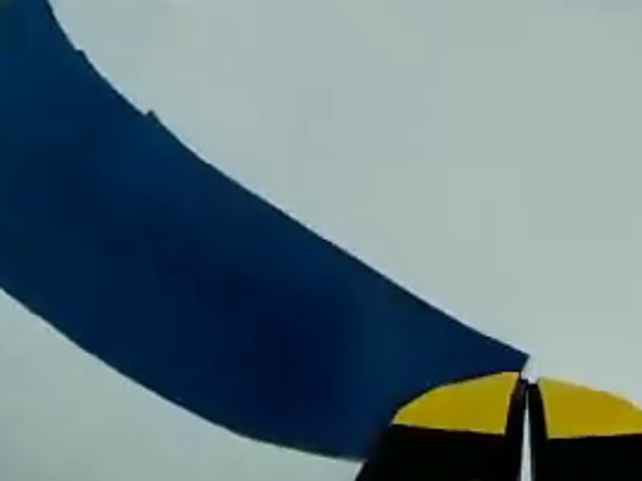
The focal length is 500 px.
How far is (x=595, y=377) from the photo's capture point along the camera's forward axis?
14.8cm

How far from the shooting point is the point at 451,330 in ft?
0.580

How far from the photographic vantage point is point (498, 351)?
0.544 feet

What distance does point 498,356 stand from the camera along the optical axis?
165 millimetres

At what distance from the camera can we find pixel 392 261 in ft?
0.665

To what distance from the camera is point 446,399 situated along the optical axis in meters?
0.104

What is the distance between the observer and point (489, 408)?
9.6 centimetres
